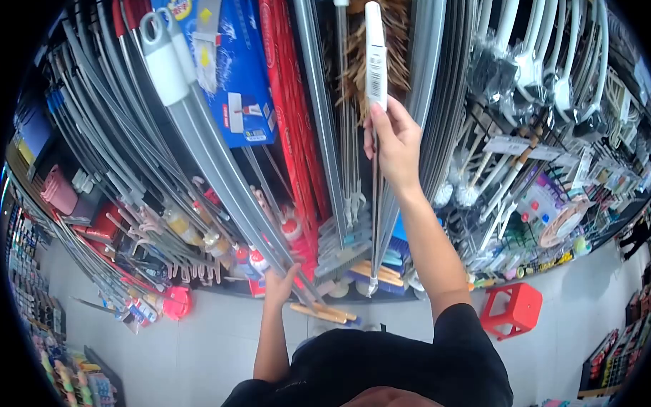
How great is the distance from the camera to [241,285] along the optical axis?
57.06 inches

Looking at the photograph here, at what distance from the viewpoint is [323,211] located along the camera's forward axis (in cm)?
102.6

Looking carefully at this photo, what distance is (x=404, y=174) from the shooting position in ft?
0.89

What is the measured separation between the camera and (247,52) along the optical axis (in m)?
0.31

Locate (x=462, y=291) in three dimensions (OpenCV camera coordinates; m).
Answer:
(0.250, 0.163, 0.324)

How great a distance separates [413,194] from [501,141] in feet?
0.62

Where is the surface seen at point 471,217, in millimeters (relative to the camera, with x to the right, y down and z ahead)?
(561, 51, 712)

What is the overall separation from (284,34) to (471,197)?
720 mm

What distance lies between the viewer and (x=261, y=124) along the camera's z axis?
432mm

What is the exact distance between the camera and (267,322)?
0.43 metres

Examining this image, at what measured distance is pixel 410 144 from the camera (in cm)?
25.6

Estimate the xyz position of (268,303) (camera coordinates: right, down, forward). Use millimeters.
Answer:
(-129, 222, 445)

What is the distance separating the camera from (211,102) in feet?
1.22

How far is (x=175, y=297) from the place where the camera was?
1.49 metres
